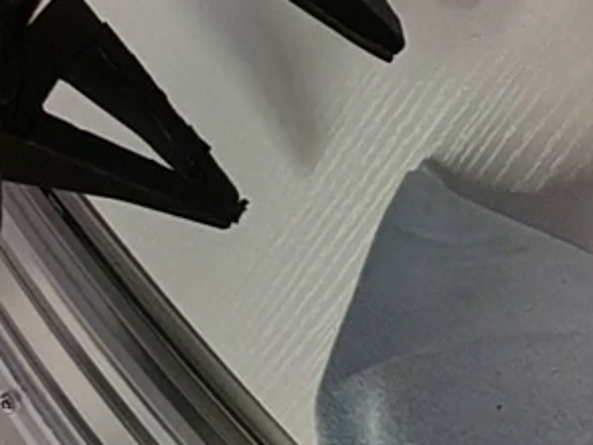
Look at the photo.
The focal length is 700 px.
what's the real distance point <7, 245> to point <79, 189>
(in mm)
163 mm
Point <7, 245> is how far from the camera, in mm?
301 mm
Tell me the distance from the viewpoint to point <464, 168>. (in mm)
182 mm
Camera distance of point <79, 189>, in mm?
160 mm
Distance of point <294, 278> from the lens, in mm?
220 mm
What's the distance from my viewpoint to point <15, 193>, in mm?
298 mm
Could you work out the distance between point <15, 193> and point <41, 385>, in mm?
87 mm
